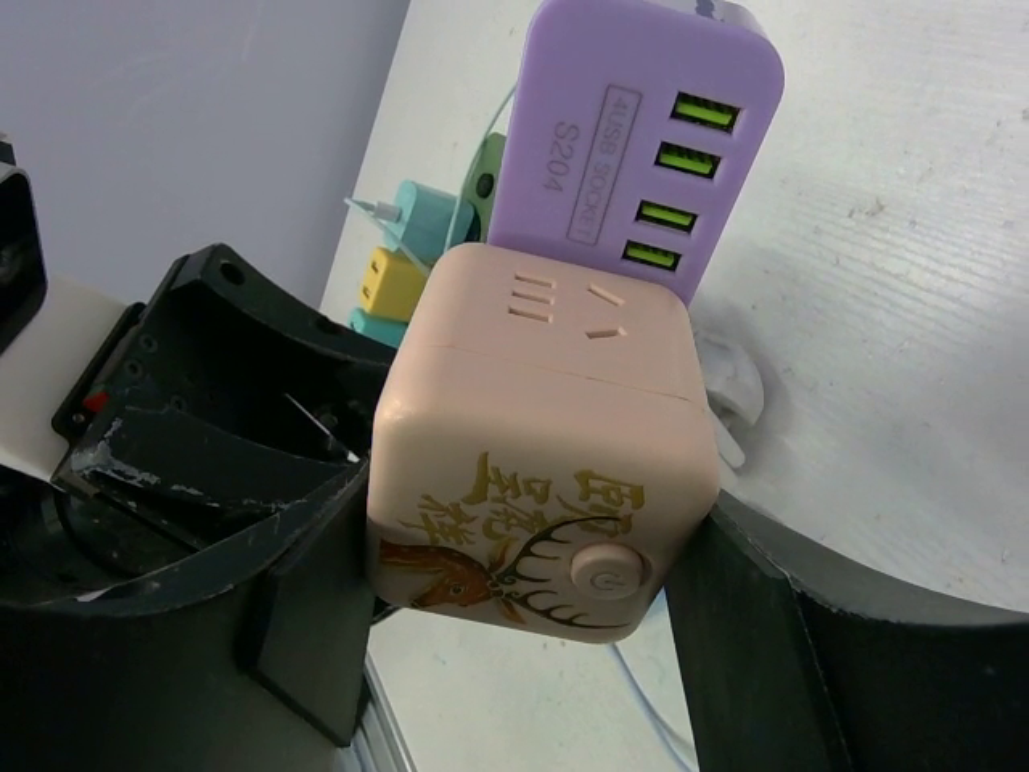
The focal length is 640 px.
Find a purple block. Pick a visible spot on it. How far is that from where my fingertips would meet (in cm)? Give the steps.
Where the fingertips would meet: pixel (521, 472), depth ≈ 14.9 cm
Purple block: pixel (634, 87), depth ≈ 11.7 cm
Ahead = object depth - fingertip depth = 11.7 - 14.9 = -3.2 cm
Right of the fingertips ≈ 2.1 cm
Down from the fingertips ≈ -7.5 cm
Straight-line distance = √(ahead² + right² + down²) = √((-3.2)² + 2.1² + (-7.5)²) = 8.4 cm
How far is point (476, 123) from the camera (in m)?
0.46
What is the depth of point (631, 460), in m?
0.10
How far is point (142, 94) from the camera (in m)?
0.55
